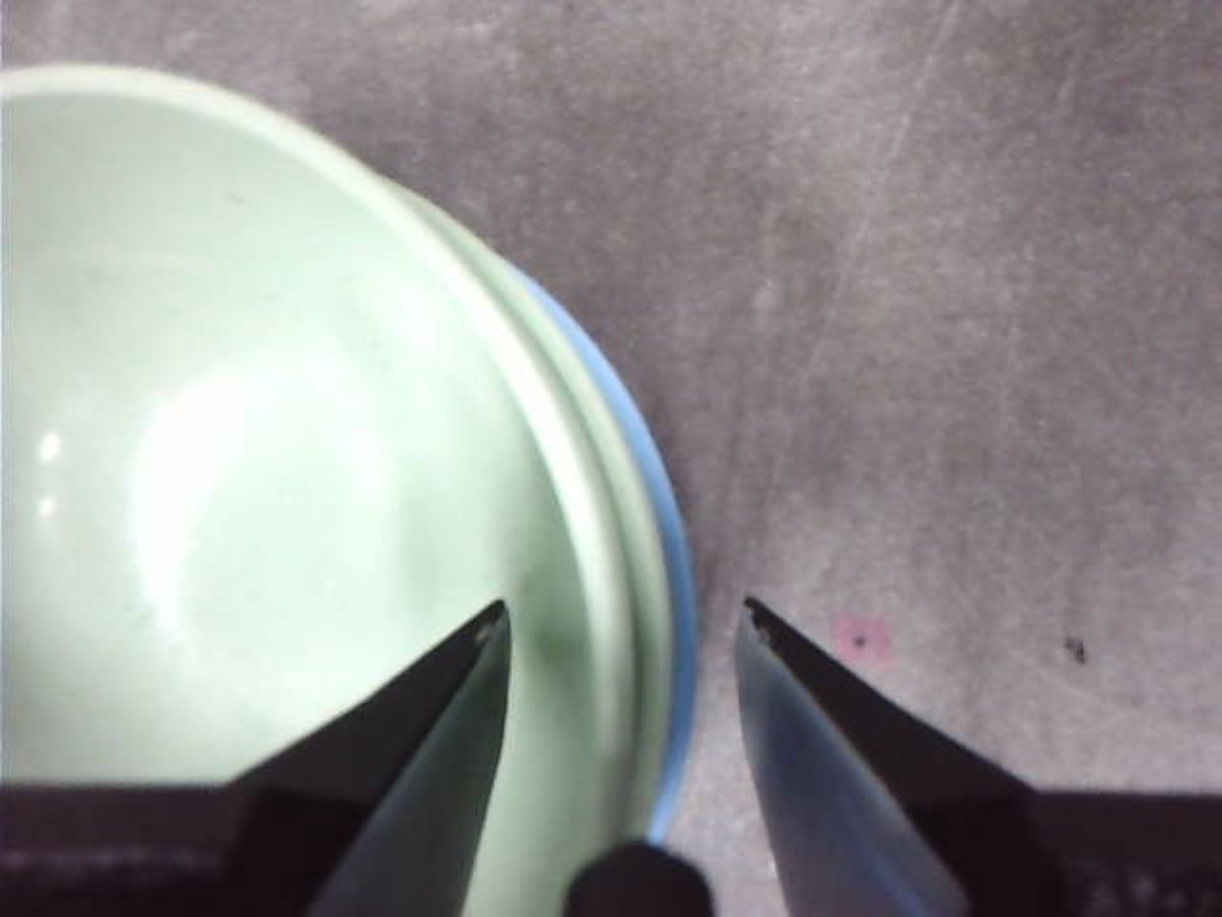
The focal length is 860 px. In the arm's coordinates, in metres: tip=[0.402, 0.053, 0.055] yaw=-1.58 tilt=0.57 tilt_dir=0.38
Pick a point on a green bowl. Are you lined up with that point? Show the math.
Green bowl: pixel (294, 438)
Spot straight below the gripper: (625, 621)
Error right in the picture: about -0.063 m
Error up in the picture: about 0.031 m
Picture right, in the arm's axes = (cos(yaw), sin(yaw)) = (cos(-1.58), sin(-1.58)) = (-0.009, -1.000)
Picture up, in the arm's axes = (-sin(yaw), cos(yaw)) = (1.000, -0.009)
Move = error right * picture right + error up * picture up = -0.063 * (-0.009, -1.000) + 0.031 * (1.000, -0.009) = (0.032, 0.063) m
New position = tip + move = (0.402, 0.053) + (0.032, 0.063) = (0.434, 0.116) m
Length of the move = sqrt(0.032^2 + 0.063^2) = 0.071 m
Lined up (within 0.02 m)? 0.071 >= 0.02, so no
